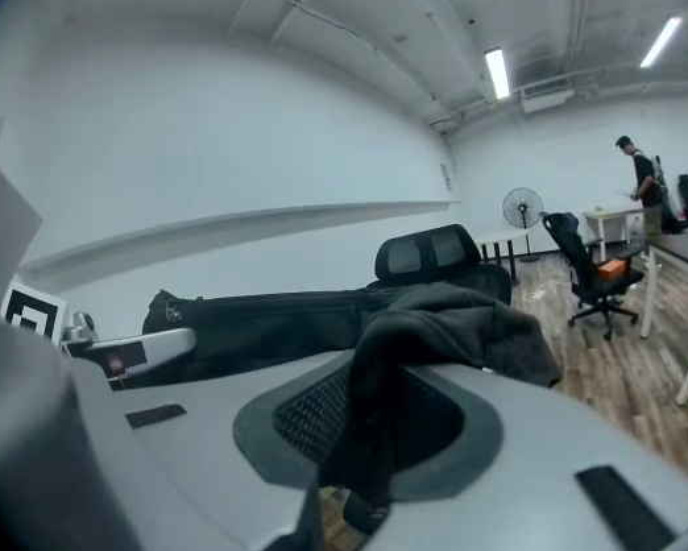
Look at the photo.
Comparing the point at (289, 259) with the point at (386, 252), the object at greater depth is the point at (289, 259).
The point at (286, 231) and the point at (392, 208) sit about four feet from each other.
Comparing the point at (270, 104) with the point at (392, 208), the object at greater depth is the point at (392, 208).
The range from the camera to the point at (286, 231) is four feet.
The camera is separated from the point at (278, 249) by four feet.
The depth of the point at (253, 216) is four feet.
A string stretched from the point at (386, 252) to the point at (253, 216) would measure three feet.
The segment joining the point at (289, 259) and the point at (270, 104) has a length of four feet.
